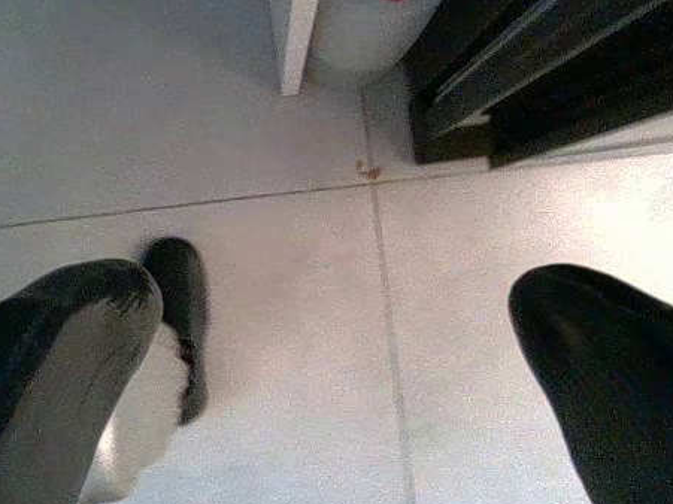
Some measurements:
- i need the depth for the surface at (205,351)
In cm, please.
- About 65.1cm
- How far does the camera sit from the surface at (475,93), in cm?
- About 43.5cm
- farther from camera: the surface at (587,297) than the surface at (205,397)? True or false?
- False
- Tell me the distance between the camera and the surface at (439,179). In cm, please.
- About 65.7cm
- How far does the surface at (133,288) lie from the point of view of this shot, in cm?
- About 9.2cm
- Could you tell me how far apart the surface at (205,351) and the surface at (439,179) really are, in cm?
- About 31.7cm
